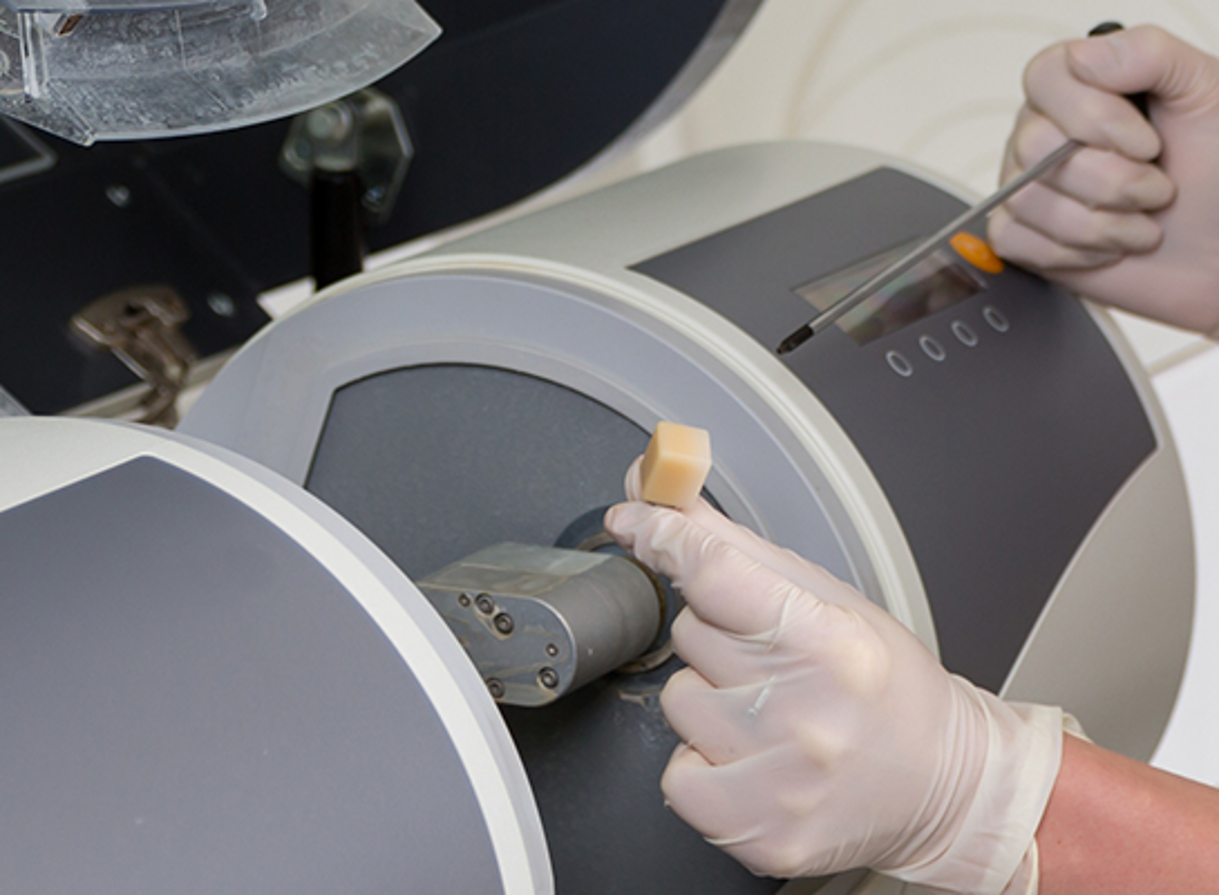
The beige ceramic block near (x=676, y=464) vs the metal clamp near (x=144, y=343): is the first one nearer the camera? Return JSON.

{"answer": true}

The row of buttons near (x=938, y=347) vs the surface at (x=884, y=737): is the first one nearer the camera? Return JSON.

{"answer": false}

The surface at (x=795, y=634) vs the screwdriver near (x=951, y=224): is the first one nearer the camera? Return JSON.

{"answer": true}

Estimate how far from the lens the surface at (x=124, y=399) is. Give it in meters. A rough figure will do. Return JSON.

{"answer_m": 1.28}

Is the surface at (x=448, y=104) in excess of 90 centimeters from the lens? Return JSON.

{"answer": true}

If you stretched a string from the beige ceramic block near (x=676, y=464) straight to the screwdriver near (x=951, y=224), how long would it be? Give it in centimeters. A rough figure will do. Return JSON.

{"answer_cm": 28}

